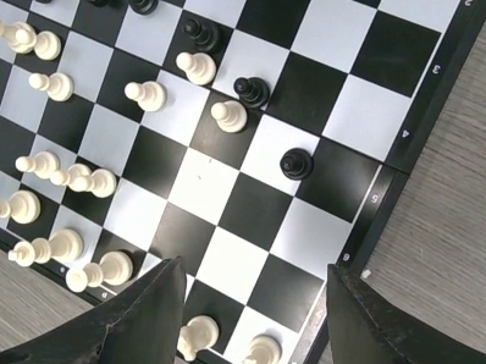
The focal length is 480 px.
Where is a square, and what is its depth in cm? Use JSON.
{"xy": [204, 182], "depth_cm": 25.1}
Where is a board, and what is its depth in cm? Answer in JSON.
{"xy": [355, 20], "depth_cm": 22.3}
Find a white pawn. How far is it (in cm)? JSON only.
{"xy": [199, 66], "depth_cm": 23.6}
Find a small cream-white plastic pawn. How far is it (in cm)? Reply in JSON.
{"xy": [199, 335], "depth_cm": 24.3}
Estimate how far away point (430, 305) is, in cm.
23.9
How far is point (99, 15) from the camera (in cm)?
26.1
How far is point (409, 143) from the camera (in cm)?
22.1
